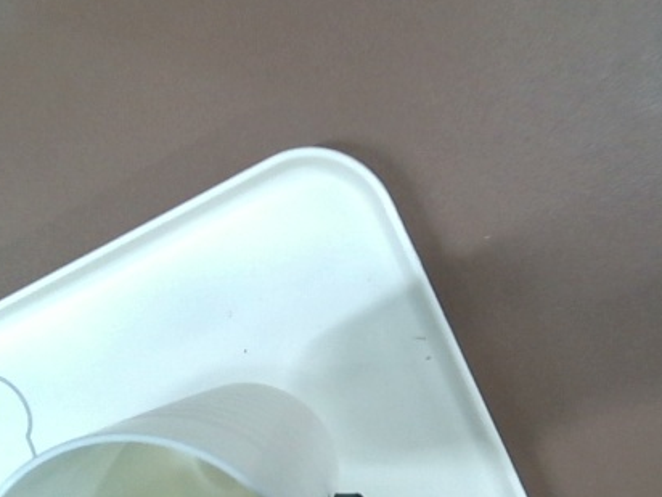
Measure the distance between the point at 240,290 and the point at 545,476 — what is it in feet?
0.463

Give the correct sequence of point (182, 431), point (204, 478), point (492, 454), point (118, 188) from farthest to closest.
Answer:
point (118, 188)
point (492, 454)
point (204, 478)
point (182, 431)

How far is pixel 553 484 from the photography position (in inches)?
9.07

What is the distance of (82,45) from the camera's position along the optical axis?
0.263m

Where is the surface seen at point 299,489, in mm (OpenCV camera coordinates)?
(-7, 56, 140)

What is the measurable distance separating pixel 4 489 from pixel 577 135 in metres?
0.203

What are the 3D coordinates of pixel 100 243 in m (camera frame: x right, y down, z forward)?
(-0.096, -0.002, 0.267)

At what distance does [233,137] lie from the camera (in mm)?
251

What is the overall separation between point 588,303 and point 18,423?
250 mm

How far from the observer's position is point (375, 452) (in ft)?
0.799

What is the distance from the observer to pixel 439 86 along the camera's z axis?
23.1 centimetres

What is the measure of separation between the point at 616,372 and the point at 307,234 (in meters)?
0.128

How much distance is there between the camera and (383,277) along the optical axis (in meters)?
0.238

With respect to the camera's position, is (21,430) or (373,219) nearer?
(373,219)

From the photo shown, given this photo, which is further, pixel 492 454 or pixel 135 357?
pixel 135 357

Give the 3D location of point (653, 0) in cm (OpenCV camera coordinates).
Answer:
(11.1, -8.5, 21.3)

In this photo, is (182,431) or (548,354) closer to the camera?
(182,431)

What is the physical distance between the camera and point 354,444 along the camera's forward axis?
0.805 feet

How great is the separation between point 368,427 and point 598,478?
91mm

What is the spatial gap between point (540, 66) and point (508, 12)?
0.074 feet

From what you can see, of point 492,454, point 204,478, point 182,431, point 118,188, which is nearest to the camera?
point 182,431

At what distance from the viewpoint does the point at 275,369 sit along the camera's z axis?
25.1 cm

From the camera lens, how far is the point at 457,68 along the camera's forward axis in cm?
22.9
